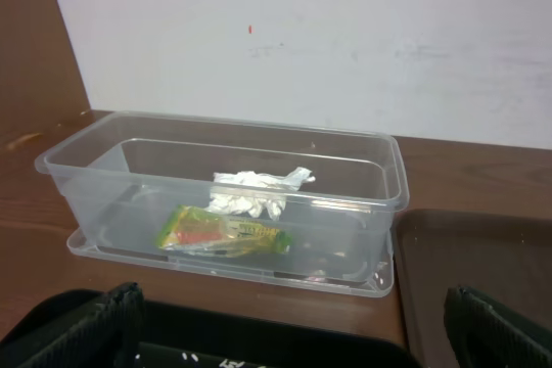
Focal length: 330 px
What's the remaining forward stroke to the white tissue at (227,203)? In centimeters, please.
16.7

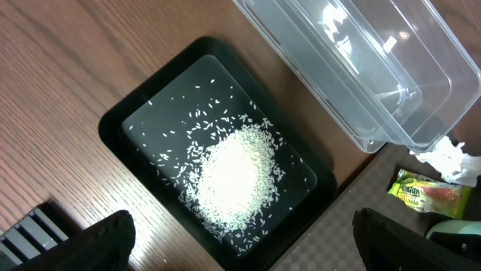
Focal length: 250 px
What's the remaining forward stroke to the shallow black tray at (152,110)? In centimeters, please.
23.7

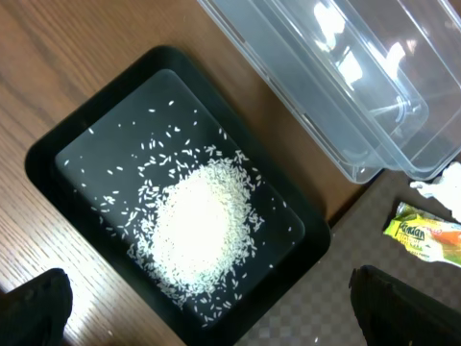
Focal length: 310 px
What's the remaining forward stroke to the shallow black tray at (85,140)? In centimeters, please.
23.5

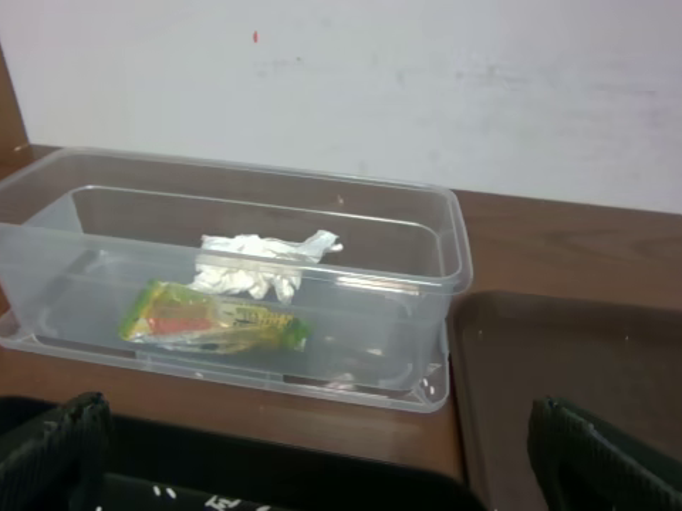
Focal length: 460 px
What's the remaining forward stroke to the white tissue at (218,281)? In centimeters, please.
16.8

